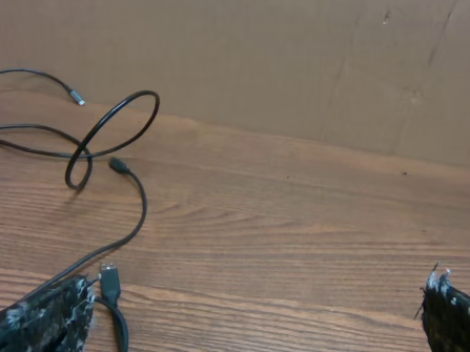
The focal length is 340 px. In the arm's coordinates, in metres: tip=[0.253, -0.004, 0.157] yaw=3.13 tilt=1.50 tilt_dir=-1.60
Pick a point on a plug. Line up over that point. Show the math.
Plug: at (110, 289)
Where the gripper would land: below the picture
Gap right in the picture ≈ -0.091 m
Gap up in the picture ≈ 0.128 m
Picture right, in the arm's axes = (cos(yaw), sin(yaw)) = (cos(3.13), sin(3.13)) = (-1.000, 0.012)
Picture up, in the arm's axes = (-sin(yaw), cos(yaw)) = (-0.012, -1.000)
Move = gap right * picture right + gap up * picture up = -0.091 * (-1.000, 0.012) + 0.128 * (-0.012, -1.000) = (0.089, -0.129) m
New position = tip + move = (0.253, -0.004) + (0.089, -0.129) = (0.342, -0.133) m
Length of the move = sqrt(0.089^2 + (-0.129)^2) = 0.157 m
Lined up to begin with (within 0.02 m)? 0.157 >= 0.02, so no
